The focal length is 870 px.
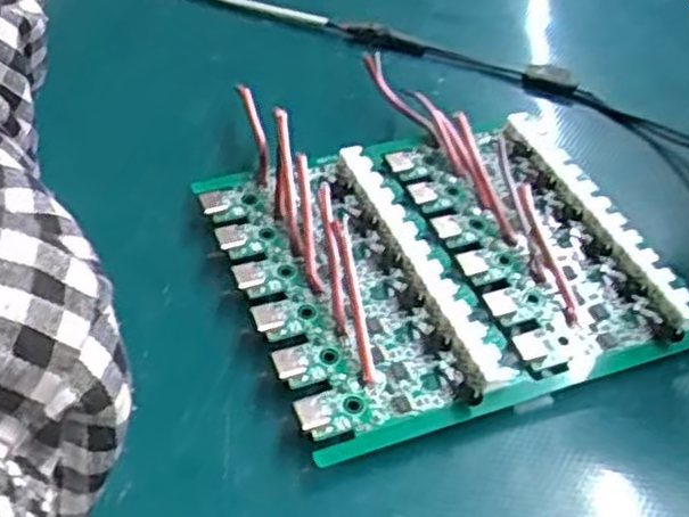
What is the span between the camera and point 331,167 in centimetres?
27.7

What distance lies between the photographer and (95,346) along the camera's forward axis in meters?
0.160

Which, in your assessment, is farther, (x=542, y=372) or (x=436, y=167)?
(x=436, y=167)

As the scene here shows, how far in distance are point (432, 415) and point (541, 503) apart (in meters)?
0.034

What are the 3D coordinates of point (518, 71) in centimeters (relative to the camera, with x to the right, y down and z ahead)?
(6.7, -7.2, 33.6)

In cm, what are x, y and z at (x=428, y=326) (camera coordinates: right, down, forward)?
(2.3, 1.8, 23.5)

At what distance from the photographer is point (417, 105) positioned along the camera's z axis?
0.301 m

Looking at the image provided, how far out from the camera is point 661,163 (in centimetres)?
30.5

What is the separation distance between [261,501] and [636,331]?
11.3 centimetres

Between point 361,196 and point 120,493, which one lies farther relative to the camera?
point 361,196

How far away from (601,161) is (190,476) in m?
0.181

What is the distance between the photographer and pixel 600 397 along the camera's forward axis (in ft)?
0.780

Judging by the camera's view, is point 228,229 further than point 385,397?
Yes

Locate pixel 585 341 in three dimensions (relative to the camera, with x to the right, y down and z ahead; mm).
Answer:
(66, 23, 241)

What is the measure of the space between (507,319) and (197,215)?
0.321 feet

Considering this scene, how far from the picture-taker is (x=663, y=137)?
312 mm

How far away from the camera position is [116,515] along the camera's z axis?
0.201 m

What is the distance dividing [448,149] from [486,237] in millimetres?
40

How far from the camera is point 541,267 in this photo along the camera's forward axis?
258 mm

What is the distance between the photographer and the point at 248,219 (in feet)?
0.857

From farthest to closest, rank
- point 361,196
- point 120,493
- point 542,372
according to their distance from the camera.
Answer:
point 361,196, point 542,372, point 120,493

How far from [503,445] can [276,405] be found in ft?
0.198

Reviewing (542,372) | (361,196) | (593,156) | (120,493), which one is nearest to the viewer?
(120,493)
